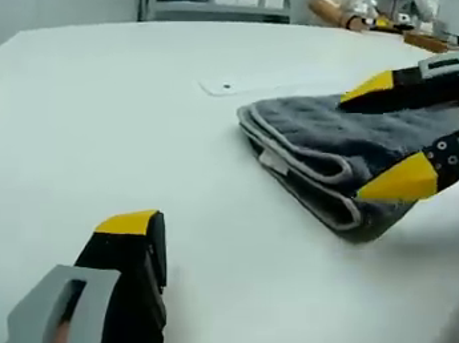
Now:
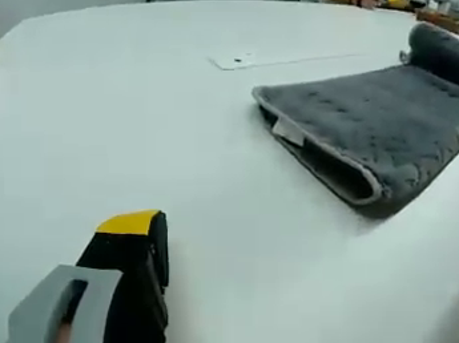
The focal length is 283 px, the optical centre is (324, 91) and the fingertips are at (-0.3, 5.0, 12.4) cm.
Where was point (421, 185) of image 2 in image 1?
[401, 210]
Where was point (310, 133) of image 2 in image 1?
[295, 160]
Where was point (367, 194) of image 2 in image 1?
[349, 221]
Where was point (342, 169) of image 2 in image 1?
[324, 197]
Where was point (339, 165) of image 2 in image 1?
[321, 194]
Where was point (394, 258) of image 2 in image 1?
[378, 279]
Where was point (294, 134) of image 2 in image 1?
[279, 165]
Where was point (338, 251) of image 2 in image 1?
[324, 273]
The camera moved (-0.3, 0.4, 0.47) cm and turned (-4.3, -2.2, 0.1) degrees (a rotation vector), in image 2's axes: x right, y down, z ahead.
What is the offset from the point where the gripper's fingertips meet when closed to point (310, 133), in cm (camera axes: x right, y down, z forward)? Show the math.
Match in image 1: (295, 160)
Lens distortion: small
Corrected for the turn = (295, 160) rotated by (4.3, 2.2, -0.1) degrees = (306, 138)
Disparity in y = 138 - 133 = 5 px, too small to triangulate
Estimated depth ≈ 20.4 cm
Right of the camera = (x - centre x) × depth / focal length = (310 - 324) × 20.4 / 283 = -1.0 cm
Down from the camera = (y - centre y) × depth / focal length = (133 - 91) × 20.4 / 283 = 3.0 cm
Offset = (right, down, depth) - fingertips = (-1.0, 3.0, 20.4) - (-0.3, 5.0, 12.4) = (-0.7, -2.0, 8.0) cm
Between the fingers? no
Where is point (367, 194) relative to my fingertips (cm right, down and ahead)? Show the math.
Match in image 1: (349, 221)
Lens distortion: too large to triangulate
Estimated depth ≈ 17.1 cm
Right of the camera ≈ 2.7 cm
Down from the camera ≈ 6.6 cm
Offset = (right, down, depth) - fingertips = (2.7, 6.6, 17.1) - (-0.3, 5.0, 12.4) = (3.0, 1.6, 4.7) cm
Between the fingers? no
